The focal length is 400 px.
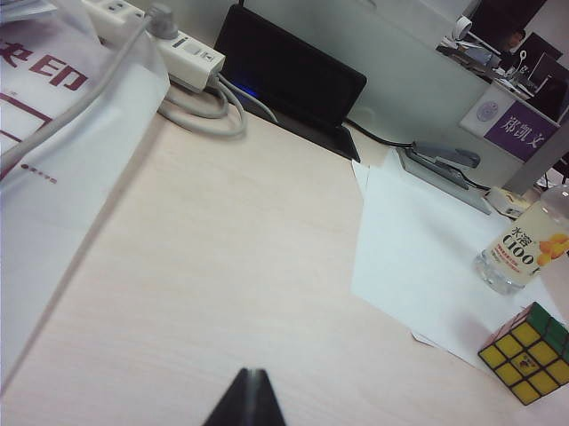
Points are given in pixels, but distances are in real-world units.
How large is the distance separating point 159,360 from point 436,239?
40.4 cm

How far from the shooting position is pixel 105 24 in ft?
1.441

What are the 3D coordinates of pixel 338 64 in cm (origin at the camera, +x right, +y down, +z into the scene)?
(6.9, -22.5, 60.7)

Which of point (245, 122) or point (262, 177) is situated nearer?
point (262, 177)

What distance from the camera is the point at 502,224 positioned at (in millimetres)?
707

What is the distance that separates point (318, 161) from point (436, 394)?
1.009 ft

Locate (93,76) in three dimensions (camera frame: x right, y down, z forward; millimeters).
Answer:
(-165, -114, 337)

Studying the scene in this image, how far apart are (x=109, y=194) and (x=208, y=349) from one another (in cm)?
13.9

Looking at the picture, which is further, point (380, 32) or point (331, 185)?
point (380, 32)

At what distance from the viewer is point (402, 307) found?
38.0cm

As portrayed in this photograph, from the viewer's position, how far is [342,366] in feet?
0.954

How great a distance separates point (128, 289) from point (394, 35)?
56.0 cm

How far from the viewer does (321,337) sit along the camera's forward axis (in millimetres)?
301

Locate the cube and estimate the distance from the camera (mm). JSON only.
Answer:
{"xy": [529, 352], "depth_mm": 355}

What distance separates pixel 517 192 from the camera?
805 mm

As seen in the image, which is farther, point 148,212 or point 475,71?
point 475,71

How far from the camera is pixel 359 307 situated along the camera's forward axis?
34.9 cm

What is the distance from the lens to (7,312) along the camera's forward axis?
0.198 metres
